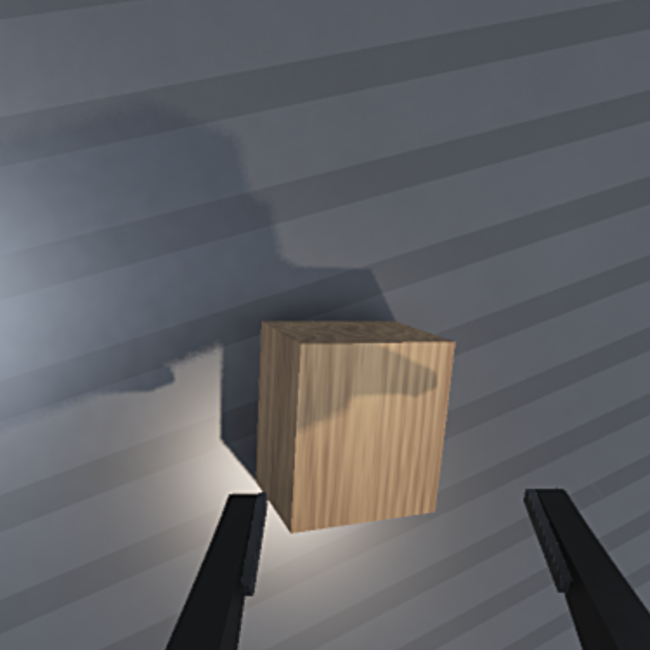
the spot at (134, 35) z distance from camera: 15.1 cm
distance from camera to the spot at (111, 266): 15.7 cm
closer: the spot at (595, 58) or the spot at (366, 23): the spot at (366, 23)
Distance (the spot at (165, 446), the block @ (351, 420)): 5.6 cm
